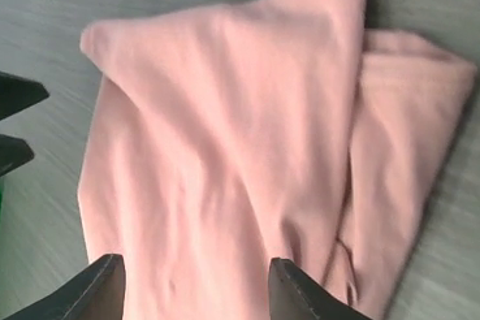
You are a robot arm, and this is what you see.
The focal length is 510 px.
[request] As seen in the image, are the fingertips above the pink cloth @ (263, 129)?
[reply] No.
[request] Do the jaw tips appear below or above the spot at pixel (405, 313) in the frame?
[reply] The jaw tips appear above the spot at pixel (405, 313) in the frame.
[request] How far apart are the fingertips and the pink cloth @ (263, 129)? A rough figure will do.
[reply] Estimated at 11cm.
